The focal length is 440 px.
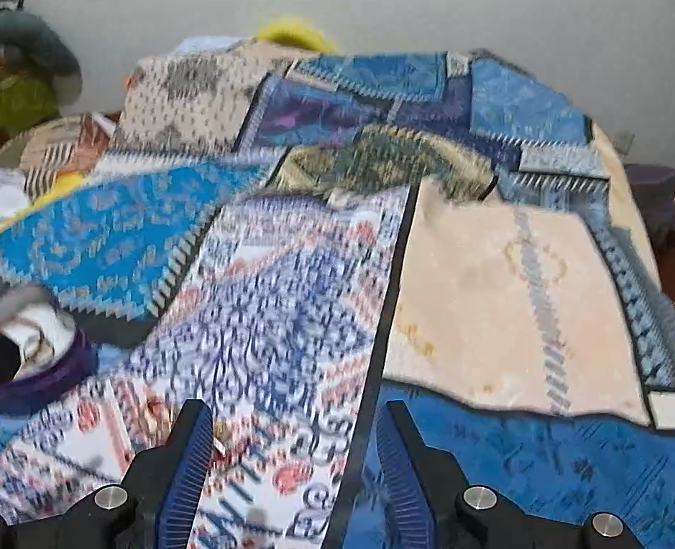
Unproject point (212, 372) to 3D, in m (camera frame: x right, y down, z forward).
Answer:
(-0.061, 0.048, 0.209)

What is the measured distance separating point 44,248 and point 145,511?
1.164 ft

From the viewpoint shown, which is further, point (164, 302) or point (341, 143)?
point (341, 143)

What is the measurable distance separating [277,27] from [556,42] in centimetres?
93.4

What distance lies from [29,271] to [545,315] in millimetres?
401

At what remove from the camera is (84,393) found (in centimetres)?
19.9

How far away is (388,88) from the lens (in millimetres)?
722

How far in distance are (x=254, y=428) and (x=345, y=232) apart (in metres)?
0.141

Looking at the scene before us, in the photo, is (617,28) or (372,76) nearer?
(372,76)

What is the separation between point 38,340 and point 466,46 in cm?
146.3

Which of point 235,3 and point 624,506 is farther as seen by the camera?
point 235,3

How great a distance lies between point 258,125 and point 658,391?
597 millimetres

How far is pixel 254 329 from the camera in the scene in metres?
0.226

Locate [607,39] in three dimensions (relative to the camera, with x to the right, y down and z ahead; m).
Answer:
(0.936, -0.804, 1.152)

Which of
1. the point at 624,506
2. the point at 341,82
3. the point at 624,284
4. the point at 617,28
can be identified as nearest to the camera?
the point at 624,506

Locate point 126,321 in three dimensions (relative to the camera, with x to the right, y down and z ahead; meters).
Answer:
(-0.149, 0.032, 0.289)

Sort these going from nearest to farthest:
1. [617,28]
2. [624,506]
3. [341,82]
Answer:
[624,506] < [341,82] < [617,28]

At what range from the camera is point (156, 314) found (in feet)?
0.969

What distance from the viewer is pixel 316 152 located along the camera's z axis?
1.619 feet

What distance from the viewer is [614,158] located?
58.9 cm

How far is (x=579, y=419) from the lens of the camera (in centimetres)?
19.9

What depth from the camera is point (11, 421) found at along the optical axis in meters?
0.216

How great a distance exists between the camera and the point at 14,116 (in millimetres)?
1266
